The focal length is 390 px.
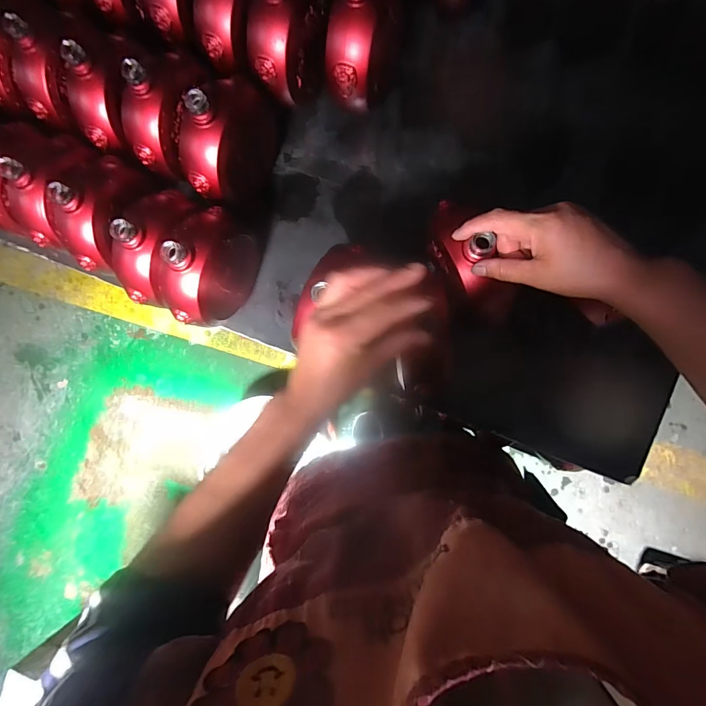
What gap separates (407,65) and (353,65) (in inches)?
5.53

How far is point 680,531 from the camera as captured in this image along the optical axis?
1.212 meters

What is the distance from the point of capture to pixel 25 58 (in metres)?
0.454

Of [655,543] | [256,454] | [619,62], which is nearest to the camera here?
[256,454]

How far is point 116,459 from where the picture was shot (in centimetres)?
144.3

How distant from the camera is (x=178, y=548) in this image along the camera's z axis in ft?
1.007

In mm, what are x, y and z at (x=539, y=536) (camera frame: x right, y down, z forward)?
(117, 115, 256)

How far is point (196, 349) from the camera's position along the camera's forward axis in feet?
4.568

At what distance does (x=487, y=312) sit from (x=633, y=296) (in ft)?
0.473

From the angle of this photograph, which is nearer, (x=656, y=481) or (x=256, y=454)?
(x=256, y=454)

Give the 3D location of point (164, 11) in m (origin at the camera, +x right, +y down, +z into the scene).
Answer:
(-0.229, -0.415, 0.461)

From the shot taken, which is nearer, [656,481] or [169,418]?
[656,481]

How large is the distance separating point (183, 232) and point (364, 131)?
286 millimetres

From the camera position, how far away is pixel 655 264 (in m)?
0.305

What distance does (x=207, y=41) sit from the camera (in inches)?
17.79

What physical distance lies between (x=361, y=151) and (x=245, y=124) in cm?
15.9

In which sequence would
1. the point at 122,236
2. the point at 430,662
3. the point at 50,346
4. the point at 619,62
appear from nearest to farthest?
the point at 430,662 < the point at 122,236 < the point at 619,62 < the point at 50,346

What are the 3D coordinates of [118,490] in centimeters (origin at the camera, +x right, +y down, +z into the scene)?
(-87.3, 50.6, 145.2)

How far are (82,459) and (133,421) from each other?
22.3 centimetres

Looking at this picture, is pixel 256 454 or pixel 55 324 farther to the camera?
pixel 55 324

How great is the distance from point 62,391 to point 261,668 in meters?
1.617

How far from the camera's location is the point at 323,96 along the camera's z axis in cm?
52.6

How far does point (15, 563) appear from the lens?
145.8 cm
